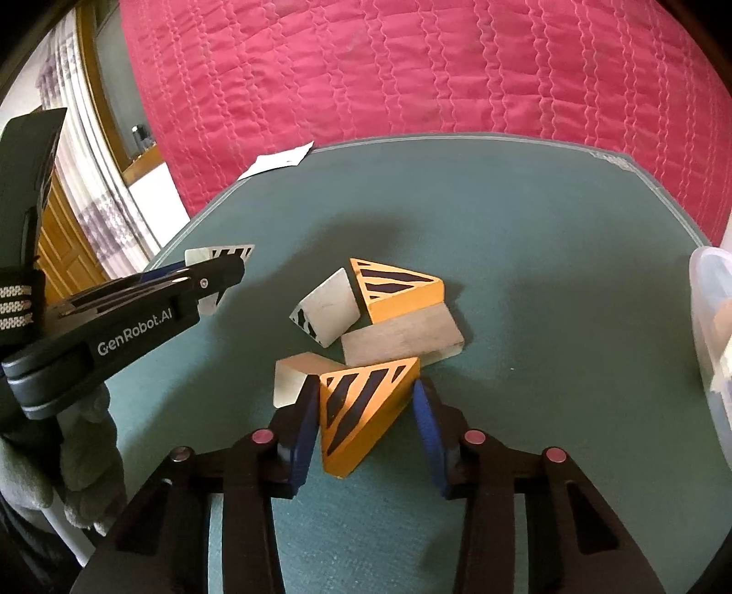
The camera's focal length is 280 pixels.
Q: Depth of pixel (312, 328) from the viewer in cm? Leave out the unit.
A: 15.1
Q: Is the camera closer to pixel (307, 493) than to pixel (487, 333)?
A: Yes.
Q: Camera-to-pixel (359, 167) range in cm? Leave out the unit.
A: 36.0
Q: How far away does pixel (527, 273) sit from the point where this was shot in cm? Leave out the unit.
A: 16.8
